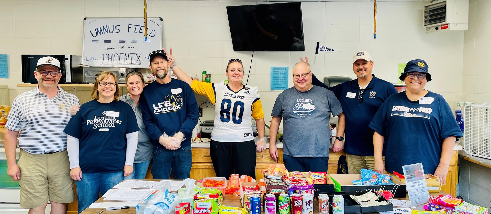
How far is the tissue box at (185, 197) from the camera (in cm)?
165.4
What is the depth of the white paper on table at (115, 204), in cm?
170.8
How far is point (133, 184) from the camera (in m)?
2.049
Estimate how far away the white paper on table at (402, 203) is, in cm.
173.2
